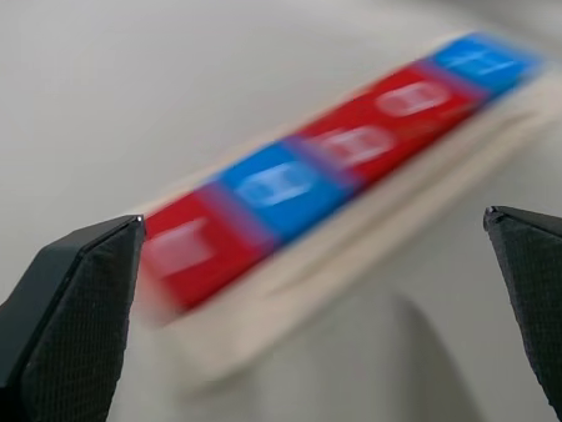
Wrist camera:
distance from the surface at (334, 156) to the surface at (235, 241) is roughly 4.3 centimeters
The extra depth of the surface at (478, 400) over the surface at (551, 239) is 3.0 centimeters.
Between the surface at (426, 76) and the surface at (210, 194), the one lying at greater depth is the surface at (426, 76).
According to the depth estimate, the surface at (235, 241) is 13.1 centimeters from the camera.
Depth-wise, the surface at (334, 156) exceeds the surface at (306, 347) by 3.2 centimeters.
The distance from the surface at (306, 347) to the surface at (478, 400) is 4.0 centimeters.
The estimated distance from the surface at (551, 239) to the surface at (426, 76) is 10.9 centimeters.
